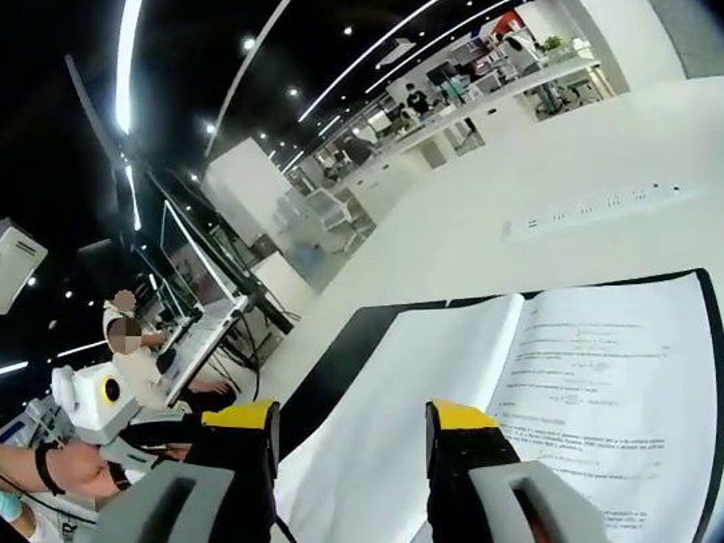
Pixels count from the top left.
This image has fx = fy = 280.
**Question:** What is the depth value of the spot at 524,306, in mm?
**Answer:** 236 mm

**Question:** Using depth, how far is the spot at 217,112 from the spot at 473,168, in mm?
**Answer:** 3906 mm

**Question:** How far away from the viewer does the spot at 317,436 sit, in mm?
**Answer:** 280 mm

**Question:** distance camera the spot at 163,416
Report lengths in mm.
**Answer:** 207 mm

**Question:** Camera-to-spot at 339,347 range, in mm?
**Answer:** 419 mm

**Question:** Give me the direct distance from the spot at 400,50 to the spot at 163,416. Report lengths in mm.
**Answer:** 6155 mm

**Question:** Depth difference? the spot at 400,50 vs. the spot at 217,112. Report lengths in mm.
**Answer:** 1114 mm

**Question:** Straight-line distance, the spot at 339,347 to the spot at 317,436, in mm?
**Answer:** 158 mm

